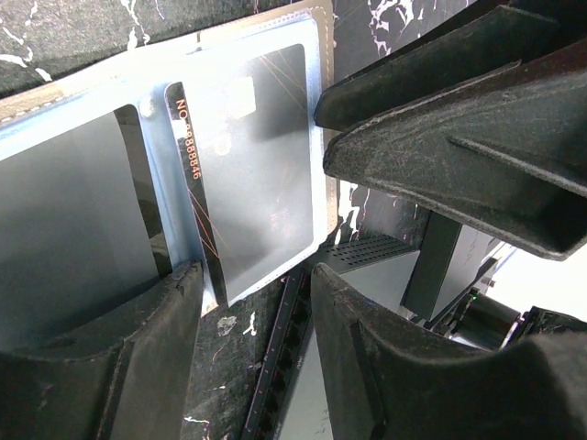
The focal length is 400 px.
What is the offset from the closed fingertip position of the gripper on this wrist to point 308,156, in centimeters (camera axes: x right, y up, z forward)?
(2.0, 4.4, 0.5)

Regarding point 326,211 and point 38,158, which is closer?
point 38,158

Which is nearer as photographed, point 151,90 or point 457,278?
point 151,90

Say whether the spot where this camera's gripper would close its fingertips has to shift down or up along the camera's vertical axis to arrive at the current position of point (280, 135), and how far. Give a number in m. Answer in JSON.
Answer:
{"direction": "up", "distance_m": 0.049}

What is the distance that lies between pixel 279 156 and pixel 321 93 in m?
0.027

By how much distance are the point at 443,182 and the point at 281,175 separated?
55 mm

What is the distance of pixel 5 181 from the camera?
85 mm

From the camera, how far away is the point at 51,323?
0.104m

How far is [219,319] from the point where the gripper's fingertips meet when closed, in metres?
0.041

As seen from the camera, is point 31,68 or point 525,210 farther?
point 525,210

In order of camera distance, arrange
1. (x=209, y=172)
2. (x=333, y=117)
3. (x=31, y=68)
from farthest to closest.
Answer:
(x=333, y=117), (x=209, y=172), (x=31, y=68)

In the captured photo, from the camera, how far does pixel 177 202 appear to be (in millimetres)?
122

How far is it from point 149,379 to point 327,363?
0.169 feet

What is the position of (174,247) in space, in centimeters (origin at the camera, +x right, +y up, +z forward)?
(-3.9, -0.9, 12.8)

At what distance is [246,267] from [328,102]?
0.068 m

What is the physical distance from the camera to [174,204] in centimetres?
12.2

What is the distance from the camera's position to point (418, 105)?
0.376ft

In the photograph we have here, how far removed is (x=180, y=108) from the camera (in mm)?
110

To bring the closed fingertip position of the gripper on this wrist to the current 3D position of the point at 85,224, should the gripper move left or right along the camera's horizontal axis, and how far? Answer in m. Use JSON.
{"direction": "left", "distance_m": 0.041}

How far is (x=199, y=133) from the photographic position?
117 mm

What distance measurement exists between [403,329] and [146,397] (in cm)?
5.5

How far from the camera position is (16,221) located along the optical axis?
89 mm

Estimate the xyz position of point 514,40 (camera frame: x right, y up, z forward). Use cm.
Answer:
(6.9, 5.7, 13.1)

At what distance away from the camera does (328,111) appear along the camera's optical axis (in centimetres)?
14.4

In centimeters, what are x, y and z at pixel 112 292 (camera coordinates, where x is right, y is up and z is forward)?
(-5.5, -2.2, 11.6)

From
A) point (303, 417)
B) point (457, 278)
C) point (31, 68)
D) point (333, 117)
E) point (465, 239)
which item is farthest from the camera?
point (457, 278)

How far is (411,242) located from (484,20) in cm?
20.5
